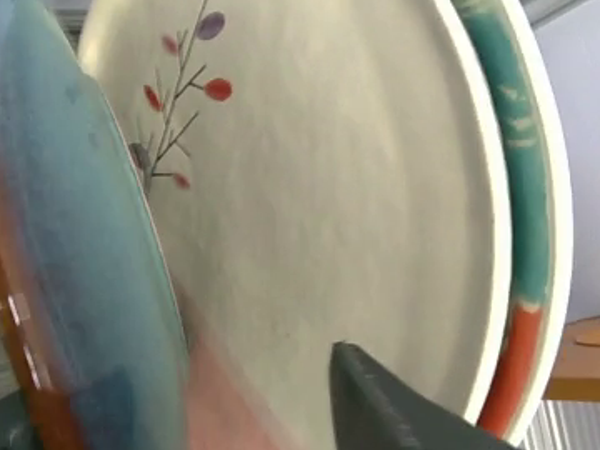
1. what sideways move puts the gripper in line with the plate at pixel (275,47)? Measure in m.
0.015 to the right
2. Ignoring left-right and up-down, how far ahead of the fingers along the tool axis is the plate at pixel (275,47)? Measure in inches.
3.4
